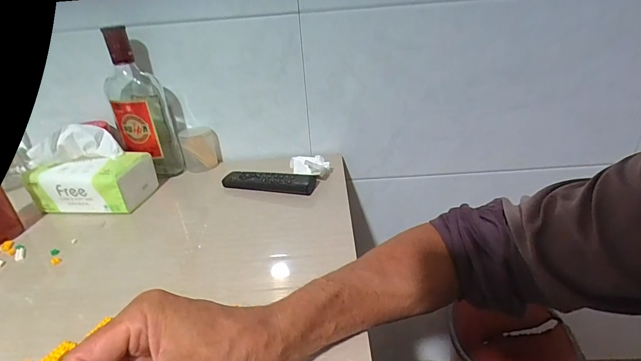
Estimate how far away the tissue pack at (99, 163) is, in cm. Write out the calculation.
Endpoints: (22, 175), (157, 175)
Real span ≈ 20.0 cm
Span in pixels = 157 - 22 = 135 px
Focal length ≈ 370 px
Depth = focal length × real span / span in pixels = 370 × 20.0 / 135 = 54.8 cm
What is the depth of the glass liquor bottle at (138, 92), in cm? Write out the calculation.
Endpoints: (111, 26), (164, 177)
Real span ≈ 25.8 cm
Span in pixels = √((164 - 111)² + (177 - 26)²) = 160 px
Depth = focal length × real span / span in pixels = 370 × 25.8 / 160 = 59.7 cm
